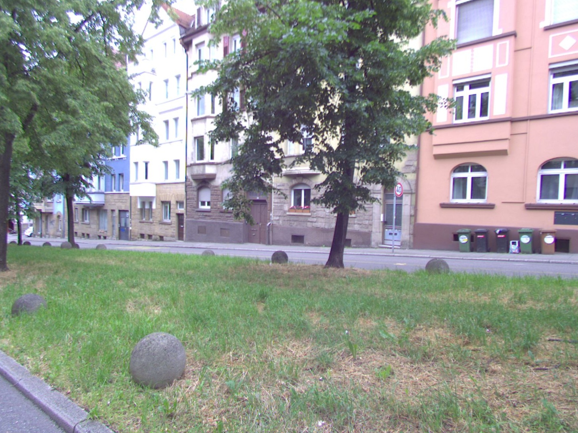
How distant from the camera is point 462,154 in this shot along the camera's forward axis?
16.9 m

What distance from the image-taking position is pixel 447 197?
17.4 meters

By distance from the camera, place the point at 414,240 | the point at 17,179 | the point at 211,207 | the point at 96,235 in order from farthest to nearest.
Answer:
the point at 96,235, the point at 211,207, the point at 17,179, the point at 414,240

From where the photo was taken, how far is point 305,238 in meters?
22.3

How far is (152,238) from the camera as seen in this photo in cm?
3295

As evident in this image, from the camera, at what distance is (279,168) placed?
831 centimetres

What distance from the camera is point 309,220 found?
871 inches

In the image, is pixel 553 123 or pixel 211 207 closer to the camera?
pixel 553 123

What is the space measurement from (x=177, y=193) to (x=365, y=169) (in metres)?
25.1

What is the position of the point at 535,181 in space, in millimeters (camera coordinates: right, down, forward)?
(9300, -1261, 15337)

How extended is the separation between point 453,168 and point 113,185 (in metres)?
32.0

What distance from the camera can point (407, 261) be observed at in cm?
1385

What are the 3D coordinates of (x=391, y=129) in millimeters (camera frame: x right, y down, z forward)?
(1875, -1553, 7389)

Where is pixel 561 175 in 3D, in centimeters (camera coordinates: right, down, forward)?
(1004, -145, 1503)

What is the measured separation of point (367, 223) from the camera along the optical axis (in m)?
19.8

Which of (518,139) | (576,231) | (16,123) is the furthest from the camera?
(518,139)

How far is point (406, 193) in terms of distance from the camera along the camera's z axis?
18.5 m

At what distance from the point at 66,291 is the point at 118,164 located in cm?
3262

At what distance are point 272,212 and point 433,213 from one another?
9710mm

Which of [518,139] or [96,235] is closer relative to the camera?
[518,139]

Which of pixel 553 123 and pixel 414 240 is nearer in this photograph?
pixel 553 123

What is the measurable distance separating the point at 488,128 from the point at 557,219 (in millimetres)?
4193

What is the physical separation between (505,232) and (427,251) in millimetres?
2981
